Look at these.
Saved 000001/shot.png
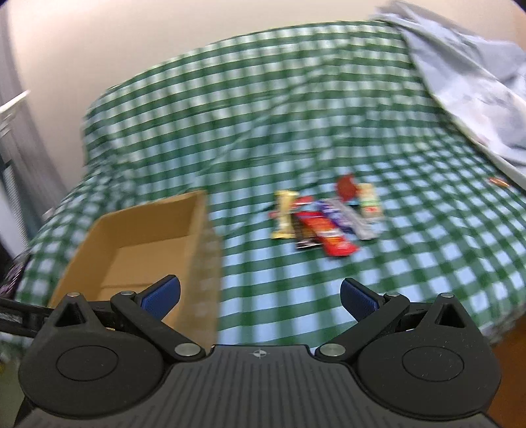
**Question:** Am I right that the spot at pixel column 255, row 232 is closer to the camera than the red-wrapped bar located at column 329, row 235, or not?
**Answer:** No

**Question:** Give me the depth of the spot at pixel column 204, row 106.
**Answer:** 0.645 m

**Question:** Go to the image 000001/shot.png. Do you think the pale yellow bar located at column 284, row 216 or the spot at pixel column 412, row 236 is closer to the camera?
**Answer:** The spot at pixel column 412, row 236

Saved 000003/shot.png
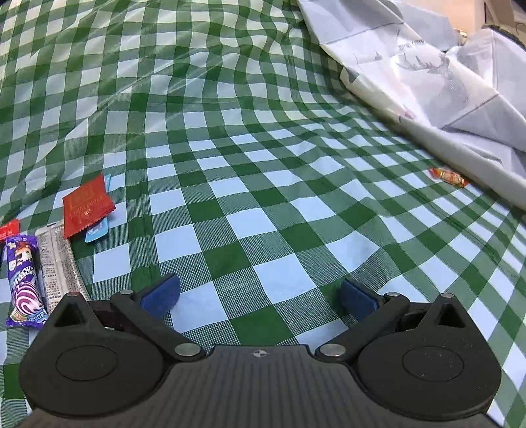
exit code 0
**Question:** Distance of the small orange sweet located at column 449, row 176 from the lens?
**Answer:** 0.273 m

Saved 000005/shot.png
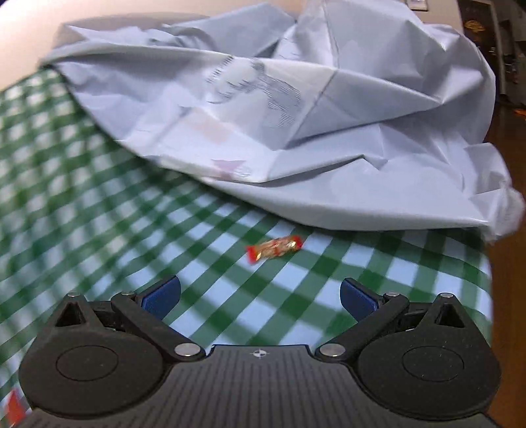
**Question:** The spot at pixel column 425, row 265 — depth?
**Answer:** 0.207 m

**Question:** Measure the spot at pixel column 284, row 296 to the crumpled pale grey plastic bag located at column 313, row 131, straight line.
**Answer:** 0.332 m

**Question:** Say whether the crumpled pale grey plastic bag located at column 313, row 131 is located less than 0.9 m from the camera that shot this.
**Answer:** Yes

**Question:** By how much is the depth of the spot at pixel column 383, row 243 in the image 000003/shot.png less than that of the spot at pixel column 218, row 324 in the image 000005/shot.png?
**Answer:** 0.049 m

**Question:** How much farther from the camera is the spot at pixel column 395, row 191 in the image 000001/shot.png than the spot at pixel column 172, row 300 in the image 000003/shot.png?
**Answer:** 0.385 m

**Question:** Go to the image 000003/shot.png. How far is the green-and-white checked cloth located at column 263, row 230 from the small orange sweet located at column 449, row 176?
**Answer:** 0.292 m

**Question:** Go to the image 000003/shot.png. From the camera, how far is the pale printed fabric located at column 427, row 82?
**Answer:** 0.412 m

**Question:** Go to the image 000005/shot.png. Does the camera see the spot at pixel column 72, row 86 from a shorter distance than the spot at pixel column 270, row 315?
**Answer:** No

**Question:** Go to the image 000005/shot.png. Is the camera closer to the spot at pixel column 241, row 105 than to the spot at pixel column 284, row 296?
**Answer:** No

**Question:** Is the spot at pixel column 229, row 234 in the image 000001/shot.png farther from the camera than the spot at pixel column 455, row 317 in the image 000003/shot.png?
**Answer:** Yes

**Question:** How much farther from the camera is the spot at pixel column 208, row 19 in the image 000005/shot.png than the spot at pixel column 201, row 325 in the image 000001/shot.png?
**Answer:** 0.218 m

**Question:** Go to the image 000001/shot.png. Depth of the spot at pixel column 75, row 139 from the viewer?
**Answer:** 0.793 m

